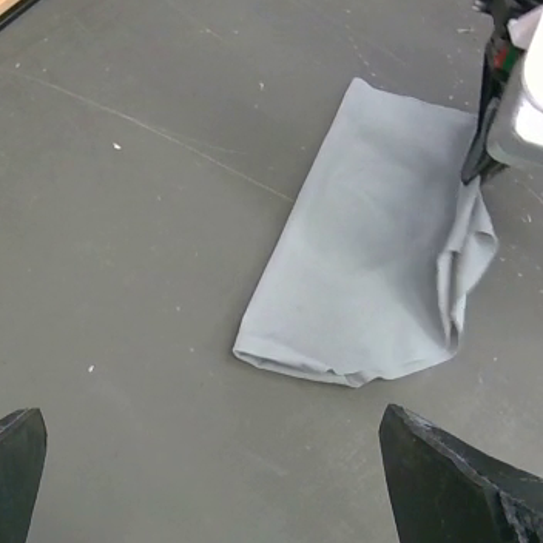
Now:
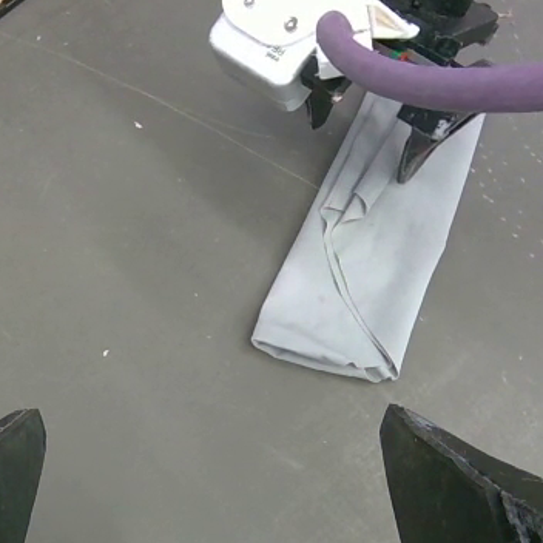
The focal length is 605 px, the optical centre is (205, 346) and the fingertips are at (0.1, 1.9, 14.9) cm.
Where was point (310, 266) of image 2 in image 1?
[289, 277]
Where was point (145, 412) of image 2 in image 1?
[131, 426]
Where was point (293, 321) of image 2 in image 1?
[273, 331]
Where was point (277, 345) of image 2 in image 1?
[258, 355]
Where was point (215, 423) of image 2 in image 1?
[200, 433]
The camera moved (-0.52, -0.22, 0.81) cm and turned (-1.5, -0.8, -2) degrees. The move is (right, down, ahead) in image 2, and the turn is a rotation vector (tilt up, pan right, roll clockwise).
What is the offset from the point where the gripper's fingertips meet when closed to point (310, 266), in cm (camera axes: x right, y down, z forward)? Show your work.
Match in image 1: (289, 277)
Lens distortion: small, but there's too little parallax to triangulate reliably
Estimated depth ≈ 35.8 cm
Right of the camera = (x - centre x) × depth / focal length = (310 - 205) × 35.8 / 605 = 6.2 cm
Down from the camera = (y - centre y) × depth / focal length = (266 - 346) × 35.8 / 605 = -4.7 cm
From the fingertips = (right, down, depth) - fingertips = (6.2, -4.7, 35.8) - (0.1, 1.9, 14.9) = (6.1, -6.6, 20.9) cm
Between the fingers? no
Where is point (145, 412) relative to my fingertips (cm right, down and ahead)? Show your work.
Match in image 1: (131, 426)
Lens distortion: small
With the camera's turn undone = (131, 426) rotated by (1.5, 0.8, 2) degrees = (137, 407)
Shift in x = 137 - 145 = -8 px, too small to triangulate
Estimated depth ≈ 33.5 cm
Right of the camera = (x - centre x) × depth / focal length = (145 - 205) × 33.5 / 605 = -3.3 cm
Down from the camera = (y - centre y) × depth / focal length = (412 - 346) × 33.5 / 605 = 3.7 cm
From the fingertips = (right, down, depth) - fingertips = (-3.3, 3.7, 33.5) - (0.1, 1.9, 14.9) = (-3.4, 1.8, 18.6) cm
Between the fingers? no
